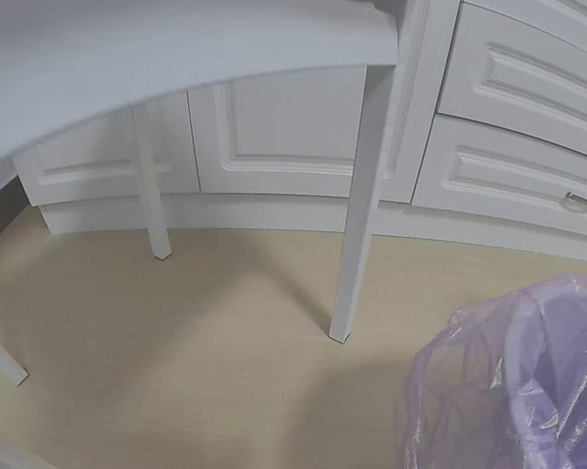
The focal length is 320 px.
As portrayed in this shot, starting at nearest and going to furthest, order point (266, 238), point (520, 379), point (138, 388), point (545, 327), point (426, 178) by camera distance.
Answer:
point (520, 379)
point (545, 327)
point (138, 388)
point (426, 178)
point (266, 238)

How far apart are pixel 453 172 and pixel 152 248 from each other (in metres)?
0.577

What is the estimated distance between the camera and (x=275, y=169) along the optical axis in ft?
1.950

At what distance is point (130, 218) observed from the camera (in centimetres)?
66.7

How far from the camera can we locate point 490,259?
63.3 centimetres

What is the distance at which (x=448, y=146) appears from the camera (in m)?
0.551

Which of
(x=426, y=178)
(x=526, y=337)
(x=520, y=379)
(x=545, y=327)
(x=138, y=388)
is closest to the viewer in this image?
(x=520, y=379)

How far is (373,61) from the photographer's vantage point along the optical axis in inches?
8.32

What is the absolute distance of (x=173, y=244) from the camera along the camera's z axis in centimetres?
63.7

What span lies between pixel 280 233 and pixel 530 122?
52.1 cm

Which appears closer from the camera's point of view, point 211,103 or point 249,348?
point 249,348

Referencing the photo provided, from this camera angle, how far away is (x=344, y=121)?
0.544 meters

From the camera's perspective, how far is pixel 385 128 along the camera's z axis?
10.99 inches

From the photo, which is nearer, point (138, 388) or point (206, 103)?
point (138, 388)

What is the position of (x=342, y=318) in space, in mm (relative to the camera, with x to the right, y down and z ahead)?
(65, 109, 412)

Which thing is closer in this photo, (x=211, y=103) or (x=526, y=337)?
(x=526, y=337)

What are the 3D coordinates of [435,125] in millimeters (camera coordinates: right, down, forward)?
(235, -198, 533)

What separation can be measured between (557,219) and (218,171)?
72.3 cm

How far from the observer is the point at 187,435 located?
1.039ft

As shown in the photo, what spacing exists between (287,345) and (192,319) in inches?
6.08

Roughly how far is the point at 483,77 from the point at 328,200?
0.350m

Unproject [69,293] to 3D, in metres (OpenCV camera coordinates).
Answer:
(-0.410, 0.083, 0.522)

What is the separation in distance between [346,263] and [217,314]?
229mm
